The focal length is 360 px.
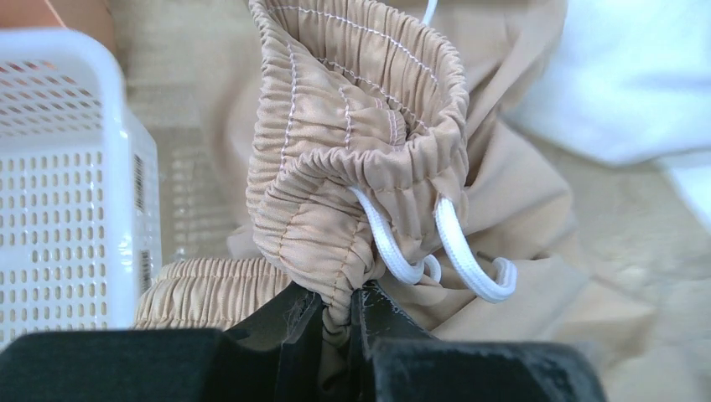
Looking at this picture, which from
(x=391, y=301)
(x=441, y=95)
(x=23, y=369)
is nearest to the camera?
(x=23, y=369)

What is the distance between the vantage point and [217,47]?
312 millimetres

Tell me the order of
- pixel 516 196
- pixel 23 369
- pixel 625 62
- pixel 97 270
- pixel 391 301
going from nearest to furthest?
pixel 23 369
pixel 391 301
pixel 516 196
pixel 625 62
pixel 97 270

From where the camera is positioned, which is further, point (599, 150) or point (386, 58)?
point (599, 150)

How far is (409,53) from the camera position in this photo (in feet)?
0.417

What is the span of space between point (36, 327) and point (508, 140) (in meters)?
0.390

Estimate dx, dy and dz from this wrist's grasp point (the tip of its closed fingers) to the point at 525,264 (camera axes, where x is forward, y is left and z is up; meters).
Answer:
(0.073, -0.109, -0.012)

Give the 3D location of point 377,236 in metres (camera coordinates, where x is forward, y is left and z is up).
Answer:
(0.105, -0.005, -0.009)

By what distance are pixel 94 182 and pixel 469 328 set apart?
0.316 m

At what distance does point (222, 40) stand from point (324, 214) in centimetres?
27.5

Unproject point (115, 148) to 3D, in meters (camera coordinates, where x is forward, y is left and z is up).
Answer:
(0.200, 0.138, 0.031)

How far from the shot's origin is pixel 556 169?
0.300 m

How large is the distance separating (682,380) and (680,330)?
1.57 inches

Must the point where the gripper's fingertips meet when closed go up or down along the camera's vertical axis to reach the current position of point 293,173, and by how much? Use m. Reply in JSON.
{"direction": "up", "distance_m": 0.034}

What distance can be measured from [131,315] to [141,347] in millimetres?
201

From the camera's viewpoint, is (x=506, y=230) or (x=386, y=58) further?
(x=506, y=230)

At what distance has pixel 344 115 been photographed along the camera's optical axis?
115 mm

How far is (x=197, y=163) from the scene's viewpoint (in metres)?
0.306

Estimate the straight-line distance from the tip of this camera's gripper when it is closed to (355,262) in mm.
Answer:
45

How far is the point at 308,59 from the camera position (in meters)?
0.121

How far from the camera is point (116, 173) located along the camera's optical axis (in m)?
0.199

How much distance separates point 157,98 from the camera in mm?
310

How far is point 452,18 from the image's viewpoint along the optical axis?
10.06 inches

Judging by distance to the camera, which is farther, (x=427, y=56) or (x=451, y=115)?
(x=427, y=56)

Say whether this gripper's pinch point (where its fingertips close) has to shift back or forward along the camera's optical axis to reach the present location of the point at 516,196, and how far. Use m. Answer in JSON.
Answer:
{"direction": "forward", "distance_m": 0.055}

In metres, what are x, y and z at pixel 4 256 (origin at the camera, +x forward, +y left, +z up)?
(0.299, 0.298, -0.044)

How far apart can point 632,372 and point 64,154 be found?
50.5 centimetres
